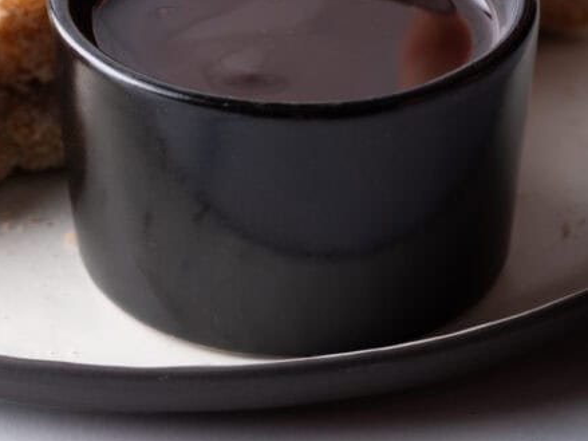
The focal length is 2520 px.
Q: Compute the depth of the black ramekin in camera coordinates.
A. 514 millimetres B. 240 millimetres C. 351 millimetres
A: C
